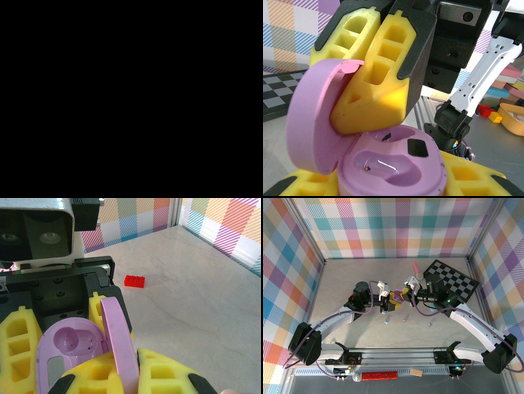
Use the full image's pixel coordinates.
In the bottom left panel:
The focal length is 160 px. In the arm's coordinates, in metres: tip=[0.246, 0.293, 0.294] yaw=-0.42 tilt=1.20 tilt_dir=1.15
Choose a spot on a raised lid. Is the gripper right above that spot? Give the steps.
Raised lid: pixel (118, 340)
Where the gripper would land: (131, 357)
Gap right in the image ≈ -0.004 m
Gap up in the image ≈ -0.005 m (measured parallel to the ground, though from here the point appears above the landing spot)
Image right, in the arm's axes = (cos(yaw), sin(yaw)) = (cos(-0.42), sin(-0.42)) = (0.913, -0.408)
Image up, in the arm's axes = (-sin(yaw), cos(yaw)) = (0.408, 0.913)
Move = gap right · image right + gap up · image up = -0.004 · (0.913, -0.408) + (-0.005) · (0.408, 0.913) = (-0.006, -0.003) m
Goal = tip + move = (0.246, 0.293) + (-0.006, -0.003) = (0.240, 0.290) m
Length of the move = √((-0.006)² + (-0.003)²) = 0.007 m
Lined up (within 0.02 m)? 0.007 < 0.02, so yes
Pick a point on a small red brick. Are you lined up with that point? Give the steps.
Small red brick: pixel (134, 281)
Where the gripper would land: (131, 357)
Gap right in the image ≈ 0.011 m
Gap up in the image ≈ 0.344 m
Image right, in the arm's axes = (cos(yaw), sin(yaw)) = (cos(-0.42), sin(-0.42)) = (0.913, -0.408)
Image up, in the arm's axes = (-sin(yaw), cos(yaw)) = (0.408, 0.913)
Move = gap right · image right + gap up · image up = 0.011 · (0.913, -0.408) + 0.344 · (0.408, 0.913) = (0.150, 0.310) m
Goal = tip + move = (0.246, 0.293) + (0.150, 0.310) = (0.396, 0.603) m
Length of the move = √(0.150² + 0.310²) = 0.344 m
Lined up (within 0.02 m)? 0.344 ≥ 0.02, so no
